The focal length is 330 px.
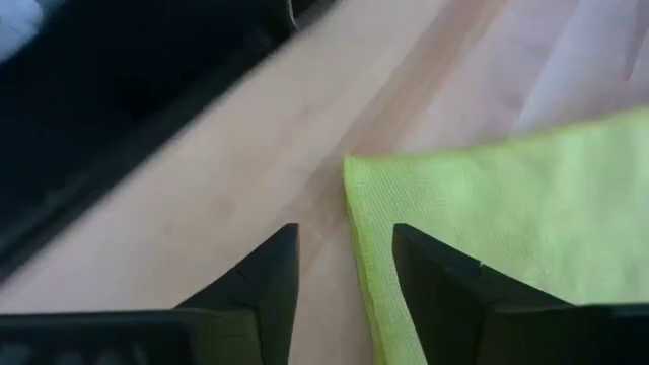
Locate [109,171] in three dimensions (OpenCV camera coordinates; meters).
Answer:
(-0.106, -0.006, 0.161)

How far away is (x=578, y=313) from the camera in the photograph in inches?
1.65

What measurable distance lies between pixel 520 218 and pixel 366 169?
76 mm

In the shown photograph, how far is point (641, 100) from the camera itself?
0.637 ft

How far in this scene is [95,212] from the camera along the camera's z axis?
152mm

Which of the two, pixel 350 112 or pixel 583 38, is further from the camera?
pixel 583 38

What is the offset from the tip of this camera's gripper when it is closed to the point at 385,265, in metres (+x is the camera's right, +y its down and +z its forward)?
(0.016, 0.016, 0.032)

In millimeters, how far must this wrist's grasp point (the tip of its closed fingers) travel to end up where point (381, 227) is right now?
42

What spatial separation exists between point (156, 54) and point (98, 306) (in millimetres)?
147

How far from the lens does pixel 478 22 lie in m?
0.226

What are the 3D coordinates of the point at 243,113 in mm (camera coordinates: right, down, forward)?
(-44, -39, 182)

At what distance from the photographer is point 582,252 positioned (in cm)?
14.8

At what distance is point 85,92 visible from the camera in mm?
184

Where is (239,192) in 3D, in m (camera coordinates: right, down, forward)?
(-0.040, 0.004, 0.159)

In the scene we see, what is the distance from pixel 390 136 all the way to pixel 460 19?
117 millimetres

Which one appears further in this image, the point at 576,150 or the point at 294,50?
the point at 294,50

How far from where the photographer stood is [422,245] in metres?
0.087

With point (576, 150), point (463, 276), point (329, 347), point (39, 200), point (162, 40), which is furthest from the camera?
point (162, 40)

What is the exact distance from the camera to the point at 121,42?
0.205 m

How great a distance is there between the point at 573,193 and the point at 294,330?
15.0 centimetres

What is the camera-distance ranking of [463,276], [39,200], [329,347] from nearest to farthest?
[463,276]
[329,347]
[39,200]

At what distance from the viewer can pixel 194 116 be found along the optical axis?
0.179 meters

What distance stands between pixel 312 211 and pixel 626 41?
24.4 cm

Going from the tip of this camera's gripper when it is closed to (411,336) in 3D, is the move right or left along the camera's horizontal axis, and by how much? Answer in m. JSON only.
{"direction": "right", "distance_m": 0.024}

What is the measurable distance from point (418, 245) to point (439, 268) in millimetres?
12

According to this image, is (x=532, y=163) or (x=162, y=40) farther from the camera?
(x=162, y=40)

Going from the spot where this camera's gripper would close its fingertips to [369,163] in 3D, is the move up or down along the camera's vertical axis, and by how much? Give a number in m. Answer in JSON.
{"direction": "up", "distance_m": 0.028}
